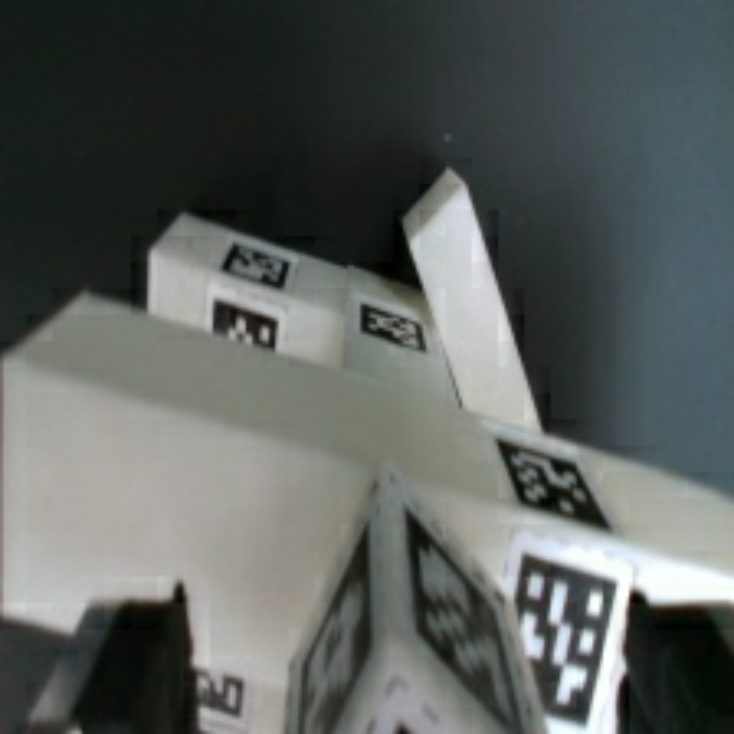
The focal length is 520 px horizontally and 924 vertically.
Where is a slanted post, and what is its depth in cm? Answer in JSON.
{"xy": [466, 289], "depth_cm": 16.4}
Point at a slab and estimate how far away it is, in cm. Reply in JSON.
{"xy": [231, 427], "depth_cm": 9.5}
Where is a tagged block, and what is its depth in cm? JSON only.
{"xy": [444, 624], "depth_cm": 7.3}
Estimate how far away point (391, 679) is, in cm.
6.2
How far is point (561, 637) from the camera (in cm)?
10.3
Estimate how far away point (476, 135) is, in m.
0.187
